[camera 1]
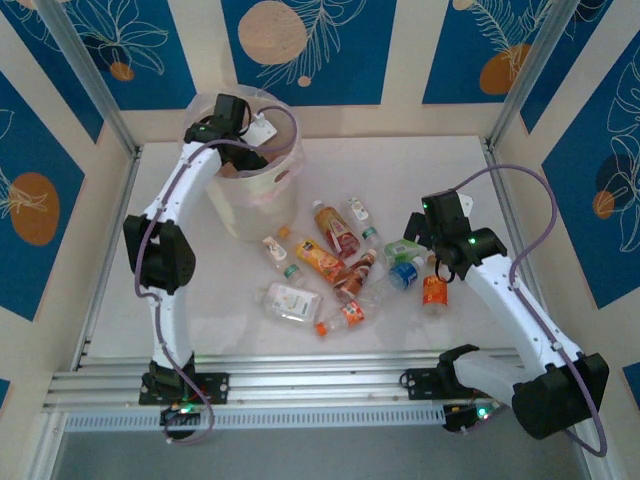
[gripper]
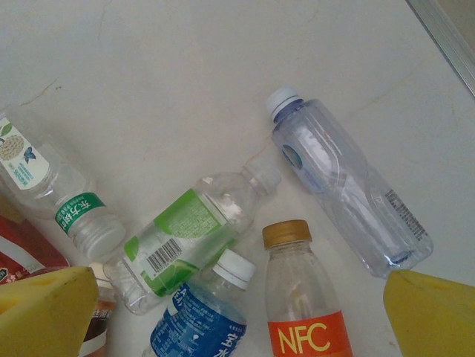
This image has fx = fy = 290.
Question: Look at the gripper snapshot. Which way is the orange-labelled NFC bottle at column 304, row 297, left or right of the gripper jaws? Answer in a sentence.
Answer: With the gripper as reference, the orange-labelled NFC bottle at column 304, row 297 sits to the right.

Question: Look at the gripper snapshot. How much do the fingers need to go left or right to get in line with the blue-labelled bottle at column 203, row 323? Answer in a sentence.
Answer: To be in line with the blue-labelled bottle at column 203, row 323, the fingertips should slide 0.024 m to the left.

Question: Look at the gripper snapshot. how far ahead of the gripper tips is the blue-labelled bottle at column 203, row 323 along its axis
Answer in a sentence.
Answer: The remaining forward travel before the fingers are even with the blue-labelled bottle at column 203, row 323 is 0.065 m.

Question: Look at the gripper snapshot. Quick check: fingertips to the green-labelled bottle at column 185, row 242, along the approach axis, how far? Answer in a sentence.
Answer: The remaining forward travel before the fingers are even with the green-labelled bottle at column 185, row 242 is 0.108 m.

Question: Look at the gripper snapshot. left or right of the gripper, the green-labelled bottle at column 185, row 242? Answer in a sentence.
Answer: The lateral correction needed for the green-labelled bottle at column 185, row 242 is to the left.

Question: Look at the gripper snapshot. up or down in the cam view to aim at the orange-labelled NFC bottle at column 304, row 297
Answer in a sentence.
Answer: In the wrist camera image, pointing straight at the orange-labelled NFC bottle at column 304, row 297 requires the gripper to move down.

